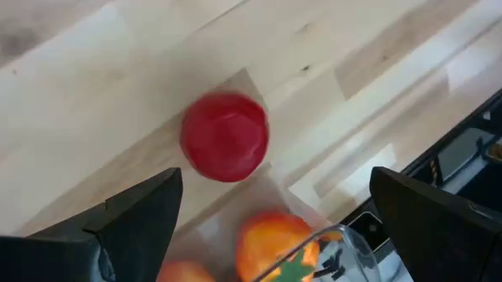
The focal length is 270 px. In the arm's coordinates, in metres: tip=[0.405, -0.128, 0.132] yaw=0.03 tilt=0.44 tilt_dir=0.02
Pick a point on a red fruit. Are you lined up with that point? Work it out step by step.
Red fruit: at (224, 132)
Spot straight below the gripper: (216, 125)
Gap right in the image ~ 0.004 m
Gap up in the image ~ -0.004 m
Image right, in the arm's axes = (cos(yaw), sin(yaw)) = (cos(0.03), sin(0.03)) = (1.000, 0.030)
Image up, in the arm's axes = (-sin(yaw), cos(yaw)) = (-0.030, 1.000)
Move = gap right * image right + gap up * image up = 0.004 * (1.000, 0.030) + (-0.004) * (-0.030, 1.000) = (0.004, -0.004) m
Target = tip + move = (0.405, -0.128) + (0.004, -0.004) = (0.409, -0.132) m
Distance to move = sqrt(0.004**2 + (-0.004)**2) = 0.006 m
Lined up (within 0.02 m)? 0.006 < 0.02, so yes
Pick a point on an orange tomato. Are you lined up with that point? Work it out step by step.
Orange tomato: at (276, 230)
Spot straight below the gripper: (216, 125)
Gap right in the image ~ 0.050 m
Gap up in the image ~ -0.105 m
Image right, in the arm's axes = (cos(yaw), sin(yaw)) = (cos(0.03), sin(0.03)) = (1.000, 0.030)
Image up, in the arm's axes = (-sin(yaw), cos(yaw)) = (-0.030, 1.000)
Move = gap right * image right + gap up * image up = 0.050 * (1.000, 0.030) + (-0.105) * (-0.030, 1.000) = (0.053, -0.103) m
Target = tip + move = (0.405, -0.128) + (0.053, -0.103) = (0.458, -0.231) m
Distance to move = sqrt(0.053**2 + (-0.103)**2) = 0.116 m
Lined up (within 0.02 m)? 0.116 >= 0.02, so no
